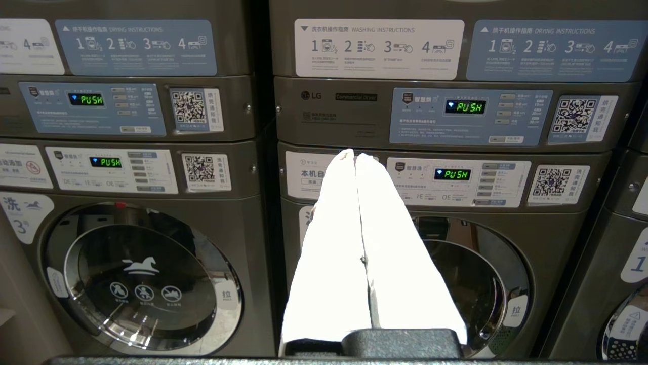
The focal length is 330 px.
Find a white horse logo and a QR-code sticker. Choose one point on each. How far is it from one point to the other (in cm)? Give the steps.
White horse logo: at (140, 267), depth ≈ 86.6 cm
QR-code sticker: at (205, 165), depth ≈ 70.9 cm
Offset in the image plane ≈ 34.6 cm
Depth offset = 86.6 − 70.9 = 15.7 cm
Straight-line distance = √(offset in the image plane² + depth offset²) = √(34.6² + 15.7²) = 38.0 cm
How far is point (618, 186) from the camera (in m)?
0.681
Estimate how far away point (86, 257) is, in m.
0.865
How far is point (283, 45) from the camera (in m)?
0.598
